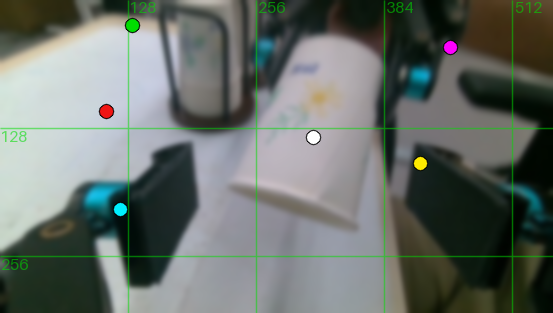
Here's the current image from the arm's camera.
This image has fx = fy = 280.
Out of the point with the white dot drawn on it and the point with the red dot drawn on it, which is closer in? point with the white dot drawn on it
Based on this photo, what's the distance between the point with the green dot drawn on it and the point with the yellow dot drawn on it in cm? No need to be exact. 63
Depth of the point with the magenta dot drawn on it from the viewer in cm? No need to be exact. 15
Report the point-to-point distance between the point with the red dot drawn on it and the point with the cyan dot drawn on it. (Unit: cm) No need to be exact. 33
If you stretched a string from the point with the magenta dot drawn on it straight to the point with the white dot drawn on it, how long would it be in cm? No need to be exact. 10
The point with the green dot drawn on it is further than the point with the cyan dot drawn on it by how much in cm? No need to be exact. 49
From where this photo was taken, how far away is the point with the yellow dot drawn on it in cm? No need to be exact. 10
